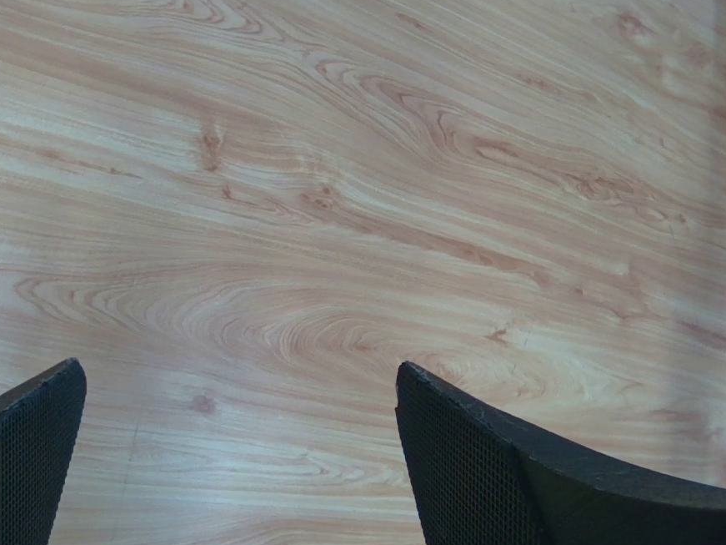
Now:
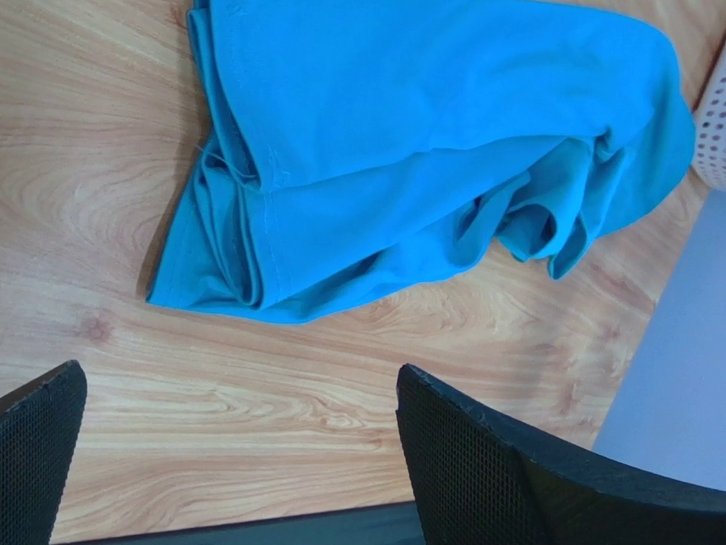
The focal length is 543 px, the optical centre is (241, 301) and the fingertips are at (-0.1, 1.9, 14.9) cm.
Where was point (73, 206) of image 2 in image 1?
[178, 318]
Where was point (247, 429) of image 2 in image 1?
[343, 492]
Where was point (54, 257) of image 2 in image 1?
[170, 353]
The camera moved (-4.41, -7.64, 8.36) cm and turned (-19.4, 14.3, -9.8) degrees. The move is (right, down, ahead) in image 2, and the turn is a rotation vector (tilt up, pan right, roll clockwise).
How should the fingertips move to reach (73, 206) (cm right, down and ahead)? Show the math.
In image 1: (178, 318)
Lens distortion: small
With the camera's turn undone = (178, 318) rotated by (19.4, -14.3, 9.8) degrees = (40, 98)
Disparity in y = 98 - 206 = -108 px
Pixels from centre = 98 - 301 = -203 px
Depth = (focal length * move down - pixels from centre * move ahead) / disparity = (543 * (-7.64) - (-203) * 8.36) / (-108) = (-4148.52 - (-1697.08)) / (-108) = -2451.44 / (-108) = 22.7 cm
Right of the camera = (x - centre x) * depth / focal length = (73 - 241) * 22.7 / 543 = -7.0 cm
Down from the camera = (y - centre y) * depth / focal length = (206 - 301) * 22.7 / 543 = -4.0 cm
Offset = (right, down, depth) - fingertips = (-7.0, -4.0, 22.7) - (-0.1, 1.9, 14.9) = (-6.9, -5.9, 7.8) cm
Between the fingers? no
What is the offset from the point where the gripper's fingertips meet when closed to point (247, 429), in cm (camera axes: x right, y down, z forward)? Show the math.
In image 1: (343, 492)
Lens distortion: small
With the camera's turn undone = (343, 492) rotated by (19.4, -14.3, 9.8) degrees = (187, 302)
Disparity in y = 302 - 429 = -127 px
Pixels from centre = 302 - 301 = 1 px
Depth = (focal length * move down - pixels from centre * move ahead) / disparity = (543 * (-7.64) - 1 * 8.36) / (-127) = (-4148.52 - 8.36) / (-127) = -4156.88 / (-127) = 32.7 cm
Right of the camera = (x - centre x) * depth / focal length = (247 - 241) * 32.7 / 543 = 0.4 cm
Down from the camera = (y - centre y) * depth / focal length = (429 - 301) * 32.7 / 543 = 7.7 cm
Offset = (right, down, depth) - fingertips = (0.4, 7.7, 32.7) - (-0.1, 1.9, 14.9) = (0.5, 5.8, 17.8) cm
Between the fingers? no
